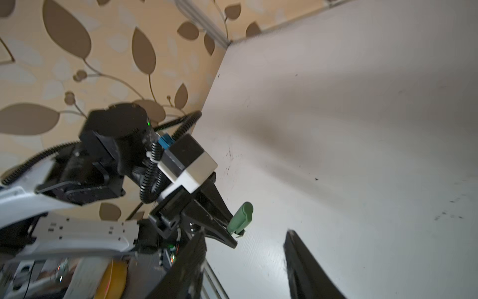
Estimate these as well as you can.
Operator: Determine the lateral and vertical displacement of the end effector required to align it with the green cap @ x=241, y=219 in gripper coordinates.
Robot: left: 0.2 centimetres, then down: 5.0 centimetres
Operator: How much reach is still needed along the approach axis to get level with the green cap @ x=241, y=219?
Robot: approximately 5.7 centimetres
